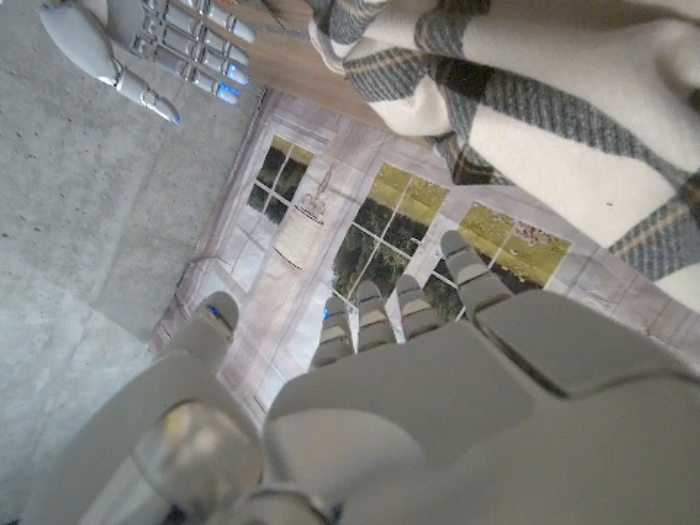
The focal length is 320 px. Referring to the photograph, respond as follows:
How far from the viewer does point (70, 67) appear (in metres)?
0.648

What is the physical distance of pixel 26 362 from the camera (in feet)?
2.715

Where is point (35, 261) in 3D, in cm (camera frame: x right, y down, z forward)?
(-77.5, -0.1, 74.4)

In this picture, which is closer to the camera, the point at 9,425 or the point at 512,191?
the point at 512,191

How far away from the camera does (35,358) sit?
83.8cm

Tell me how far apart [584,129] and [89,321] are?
1171 millimetres

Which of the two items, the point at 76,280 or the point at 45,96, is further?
the point at 76,280

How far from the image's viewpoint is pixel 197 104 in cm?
85.6

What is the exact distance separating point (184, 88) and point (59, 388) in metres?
0.902

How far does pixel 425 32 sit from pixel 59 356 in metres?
1.180

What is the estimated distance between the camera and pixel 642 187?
230mm

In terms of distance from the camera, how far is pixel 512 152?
256mm

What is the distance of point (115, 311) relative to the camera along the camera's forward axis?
3.104 feet

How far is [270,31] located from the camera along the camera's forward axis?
0.507 m

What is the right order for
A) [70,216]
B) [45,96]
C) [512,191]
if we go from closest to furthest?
[512,191]
[45,96]
[70,216]

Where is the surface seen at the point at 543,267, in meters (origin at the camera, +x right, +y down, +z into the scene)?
(0.273, 0.008, 0.484)

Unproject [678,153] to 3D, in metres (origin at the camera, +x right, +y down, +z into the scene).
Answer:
(0.165, -0.050, 0.178)

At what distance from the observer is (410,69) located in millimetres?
277

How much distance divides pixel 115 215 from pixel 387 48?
858 millimetres

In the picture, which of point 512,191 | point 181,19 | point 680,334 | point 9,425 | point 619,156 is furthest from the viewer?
point 9,425

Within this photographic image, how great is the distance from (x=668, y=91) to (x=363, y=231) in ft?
1.638

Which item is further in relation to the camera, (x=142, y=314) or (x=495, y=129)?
(x=142, y=314)
